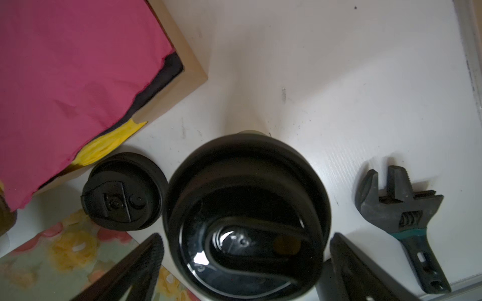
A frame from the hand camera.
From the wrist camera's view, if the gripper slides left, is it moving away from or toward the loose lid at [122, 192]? toward
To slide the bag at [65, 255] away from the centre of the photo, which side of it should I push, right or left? right
